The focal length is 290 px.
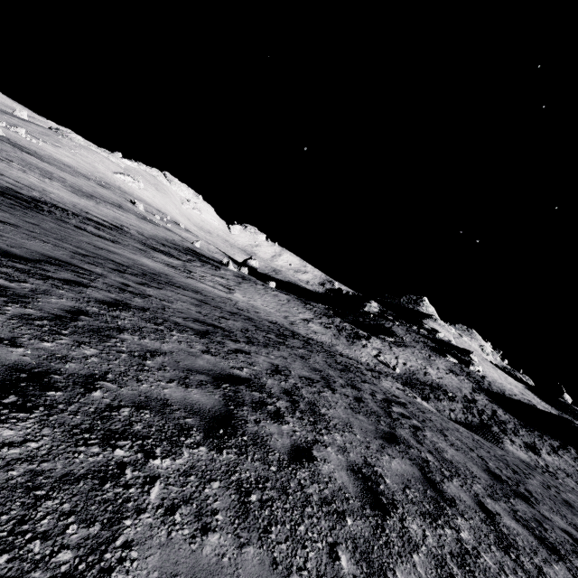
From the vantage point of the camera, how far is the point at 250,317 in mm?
16000

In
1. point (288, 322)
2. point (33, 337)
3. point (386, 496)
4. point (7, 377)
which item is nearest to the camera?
point (7, 377)

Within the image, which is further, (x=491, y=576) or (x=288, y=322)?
(x=288, y=322)

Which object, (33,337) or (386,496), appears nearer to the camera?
(33,337)

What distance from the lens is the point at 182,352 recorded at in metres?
5.33

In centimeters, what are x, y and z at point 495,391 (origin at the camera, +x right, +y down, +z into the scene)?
(2673, 1328, 3744)

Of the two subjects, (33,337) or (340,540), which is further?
(33,337)

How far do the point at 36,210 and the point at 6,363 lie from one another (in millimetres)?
15688

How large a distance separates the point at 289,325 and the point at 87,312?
1844cm

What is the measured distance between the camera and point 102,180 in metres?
73.6

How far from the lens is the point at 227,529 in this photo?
2090mm

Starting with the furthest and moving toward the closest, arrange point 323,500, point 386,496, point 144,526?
point 386,496 > point 323,500 > point 144,526

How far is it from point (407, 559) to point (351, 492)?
0.82 m

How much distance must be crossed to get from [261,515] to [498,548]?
3879 millimetres

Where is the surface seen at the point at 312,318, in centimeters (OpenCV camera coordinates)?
(241, 307, 3020)

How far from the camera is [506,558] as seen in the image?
381 cm

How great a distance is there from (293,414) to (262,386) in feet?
2.99

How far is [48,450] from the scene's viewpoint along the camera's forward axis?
6.57ft

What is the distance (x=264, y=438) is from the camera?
3.73 metres

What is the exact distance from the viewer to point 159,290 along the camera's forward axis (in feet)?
34.3

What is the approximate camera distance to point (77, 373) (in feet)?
10.1

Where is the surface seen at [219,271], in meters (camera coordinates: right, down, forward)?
(-7.59, -1.91, 31.34)

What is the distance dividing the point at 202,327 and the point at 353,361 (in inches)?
580
